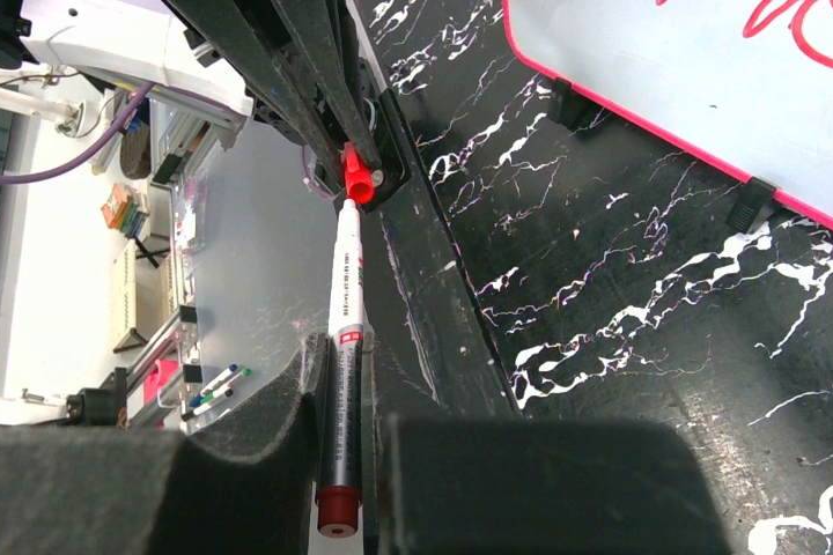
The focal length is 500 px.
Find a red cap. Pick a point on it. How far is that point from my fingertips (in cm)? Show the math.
Where the fingertips would meet: at (346, 342), depth ≈ 14.9 cm
Red cap: at (360, 191), depth ≈ 21.0 cm
Forward = object depth - fingertip depth = 21.0 - 14.9 = 6.1 cm
Right of the fingertips ≈ 0.3 cm
Down from the fingertips ≈ -5.6 cm
Distance = √(forward² + right² + down²) = √(6.1² + 0.3² + (-5.6)²) = 8.3 cm
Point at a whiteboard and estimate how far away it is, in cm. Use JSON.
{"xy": [731, 74], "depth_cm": 24.8}
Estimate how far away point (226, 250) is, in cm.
80.8
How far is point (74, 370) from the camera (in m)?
2.532
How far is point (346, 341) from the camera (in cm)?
13.6
